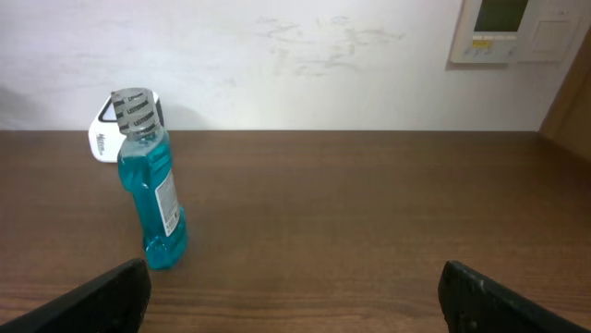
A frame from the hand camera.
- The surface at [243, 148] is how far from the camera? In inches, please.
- 21.8 in
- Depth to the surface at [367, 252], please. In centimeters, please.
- 33.3 cm
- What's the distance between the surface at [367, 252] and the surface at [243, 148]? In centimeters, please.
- 30.9 cm
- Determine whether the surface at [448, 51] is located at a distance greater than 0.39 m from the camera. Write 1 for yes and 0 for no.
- 1
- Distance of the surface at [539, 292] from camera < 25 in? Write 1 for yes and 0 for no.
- 1
